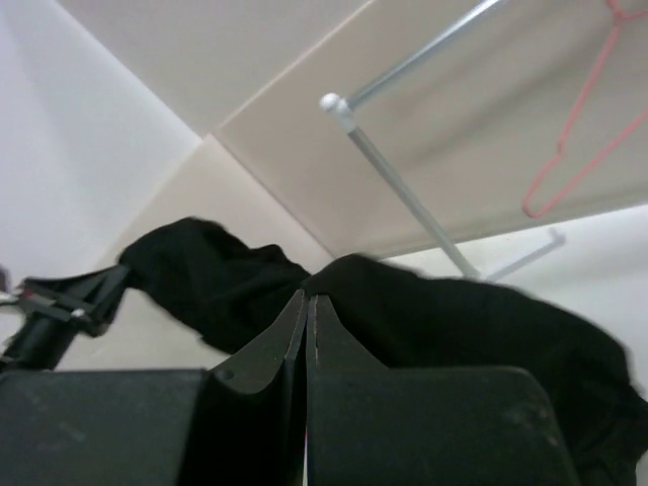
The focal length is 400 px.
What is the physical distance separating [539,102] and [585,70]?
7.8 cm

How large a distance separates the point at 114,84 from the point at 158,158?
0.641 feet

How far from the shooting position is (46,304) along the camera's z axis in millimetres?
444

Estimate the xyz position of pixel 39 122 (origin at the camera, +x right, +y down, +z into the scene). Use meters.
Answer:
(-0.597, -0.259, 0.825)

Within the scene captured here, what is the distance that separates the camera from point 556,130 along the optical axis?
0.675m

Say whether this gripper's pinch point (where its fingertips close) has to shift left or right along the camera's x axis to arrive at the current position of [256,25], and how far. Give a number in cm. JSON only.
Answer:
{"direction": "left", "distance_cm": 12.7}

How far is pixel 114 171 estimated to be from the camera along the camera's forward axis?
2.964ft

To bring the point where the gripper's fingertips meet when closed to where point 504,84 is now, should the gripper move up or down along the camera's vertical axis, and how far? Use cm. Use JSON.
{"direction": "up", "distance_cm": 28.3}

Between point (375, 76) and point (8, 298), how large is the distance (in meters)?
0.648

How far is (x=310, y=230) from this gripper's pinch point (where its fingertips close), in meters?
1.074

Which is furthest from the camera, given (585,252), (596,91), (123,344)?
(123,344)

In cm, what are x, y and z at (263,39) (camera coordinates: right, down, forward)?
(-12.1, -40.1, 77.4)

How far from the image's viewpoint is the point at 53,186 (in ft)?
2.676

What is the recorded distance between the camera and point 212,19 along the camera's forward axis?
78.5 centimetres

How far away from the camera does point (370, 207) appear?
1029 millimetres

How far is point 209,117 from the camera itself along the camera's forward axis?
1004mm

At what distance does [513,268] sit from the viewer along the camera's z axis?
77.8cm

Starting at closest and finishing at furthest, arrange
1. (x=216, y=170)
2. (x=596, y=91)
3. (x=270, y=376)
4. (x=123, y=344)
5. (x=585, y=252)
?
(x=270, y=376), (x=596, y=91), (x=585, y=252), (x=123, y=344), (x=216, y=170)

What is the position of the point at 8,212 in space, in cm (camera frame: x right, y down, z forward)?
(-60.7, -6.5, 75.6)

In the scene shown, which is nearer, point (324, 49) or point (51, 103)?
point (324, 49)

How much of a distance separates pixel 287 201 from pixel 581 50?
0.771 meters

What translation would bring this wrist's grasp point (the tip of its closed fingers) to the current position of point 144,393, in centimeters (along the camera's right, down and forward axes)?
(-1.0, -0.7, -11.7)

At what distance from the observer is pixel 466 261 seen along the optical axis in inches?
30.39

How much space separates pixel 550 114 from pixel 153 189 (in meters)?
0.844

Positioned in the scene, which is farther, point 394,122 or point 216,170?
point 216,170

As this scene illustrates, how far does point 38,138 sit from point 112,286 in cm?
54.2

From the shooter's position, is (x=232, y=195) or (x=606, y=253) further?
(x=232, y=195)
